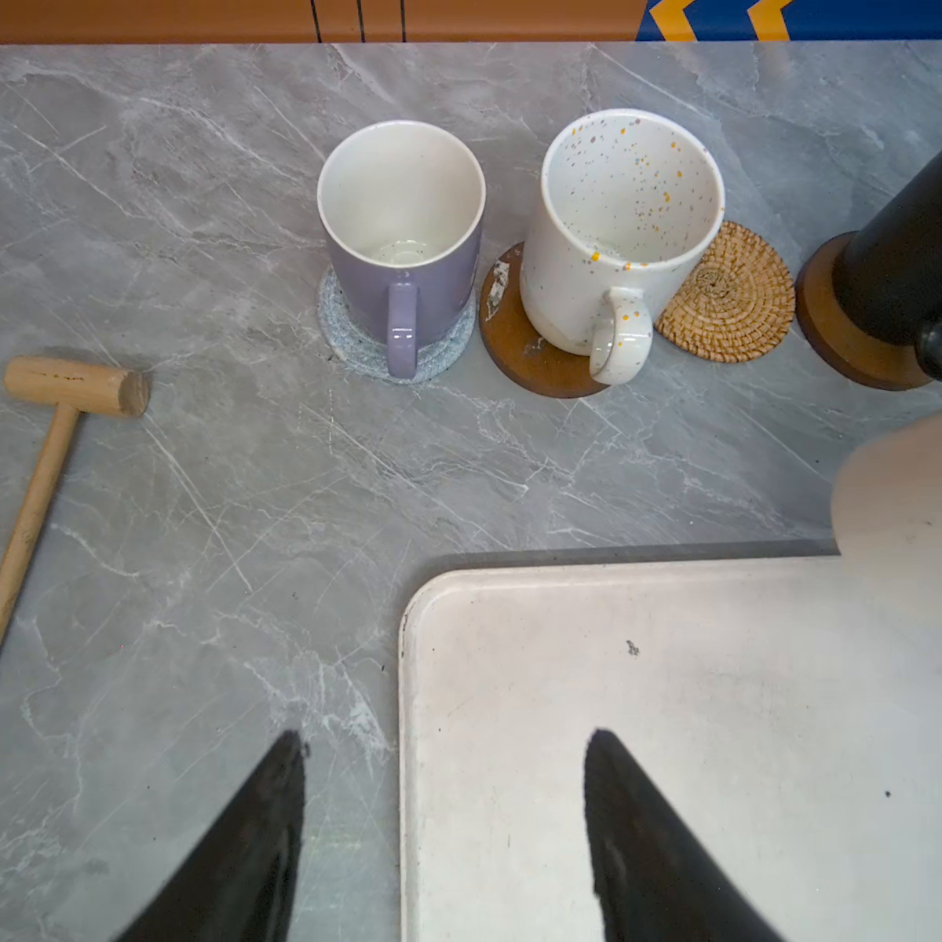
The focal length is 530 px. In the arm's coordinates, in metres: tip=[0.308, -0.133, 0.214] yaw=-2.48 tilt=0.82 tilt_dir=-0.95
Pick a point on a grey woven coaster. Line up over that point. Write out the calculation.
Grey woven coaster: at (355, 348)
Where the gripper would land: (433, 700)
Offset right in the image ≈ -0.051 m
Offset up in the image ≈ 0.196 m
Image right, in the arm's axes = (cos(yaw), sin(yaw)) = (cos(-2.48), sin(-2.48)) = (-0.789, -0.614)
Image up, in the arm's axes = (-sin(yaw), cos(yaw)) = (0.614, -0.789)
Move = offset right · image right + offset up · image up = -0.051 · (-0.789, -0.614) + 0.196 · (0.614, -0.789) = (0.161, -0.123) m
New position = tip + move = (0.308, -0.133) + (0.161, -0.123) = (0.469, -0.256) m
Distance to move = √(0.161² + (-0.123)²) = 0.203 m
Lined up to begin with (within 0.02 m)? 0.203 ≥ 0.02, so no
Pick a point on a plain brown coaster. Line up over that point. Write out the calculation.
Plain brown coaster: at (852, 354)
Where the gripper would land: (433, 700)
Offset right in the image ≈ 0.269 m
Offset up in the image ≈ 0.191 m
Image right, in the arm's axes = (cos(yaw), sin(yaw)) = (cos(-2.48), sin(-2.48)) = (-0.789, -0.614)
Image up, in the arm's axes = (-sin(yaw), cos(yaw)) = (0.614, -0.789)
Move = offset right · image right + offset up · image up = 0.269 · (-0.789, -0.614) + 0.191 · (0.614, -0.789) = (-0.095, -0.316) m
New position = tip + move = (0.308, -0.133) + (-0.095, -0.316) = (0.213, -0.449) m
Distance to move = √((-0.095)² + (-0.316)²) = 0.330 m
Lined up to begin with (within 0.02 m)? 0.330 ≥ 0.02, so no
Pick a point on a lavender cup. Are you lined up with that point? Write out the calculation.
Lavender cup: at (400, 235)
Where the gripper would land: (433, 700)
Offset right in the image ≈ -0.023 m
Offset up in the image ≈ 0.265 m
Image right, in the arm's axes = (cos(yaw), sin(yaw)) = (cos(-2.48), sin(-2.48)) = (-0.789, -0.614)
Image up, in the arm's axes = (-sin(yaw), cos(yaw)) = (0.614, -0.789)
Move = offset right · image right + offset up · image up = -0.023 · (-0.789, -0.614) + 0.265 · (0.614, -0.789) = (0.181, -0.195) m
New position = tip + move = (0.308, -0.133) + (0.181, -0.195) = (0.489, -0.328) m
Distance to move = √(0.181² + (-0.195)²) = 0.266 m
Lined up (within 0.02 m)? 0.266 ≥ 0.02, so no
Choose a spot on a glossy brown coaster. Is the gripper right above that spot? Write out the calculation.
Glossy brown coaster: at (519, 354)
Where the gripper would land: (433, 700)
Offset right in the image ≈ 0.053 m
Offset up in the image ≈ 0.190 m
Image right, in the arm's axes = (cos(yaw), sin(yaw)) = (cos(-2.48), sin(-2.48)) = (-0.789, -0.614)
Image up, in the arm's axes = (-sin(yaw), cos(yaw)) = (0.614, -0.789)
Move = offset right · image right + offset up · image up = 0.053 · (-0.789, -0.614) + 0.190 · (0.614, -0.789) = (0.075, -0.182) m
New position = tip + move = (0.308, -0.133) + (0.075, -0.182) = (0.383, -0.315) m
Distance to move = √(0.075² + (-0.182)²) = 0.197 m
Lined up (within 0.02 m)? 0.197 ≥ 0.02, so no
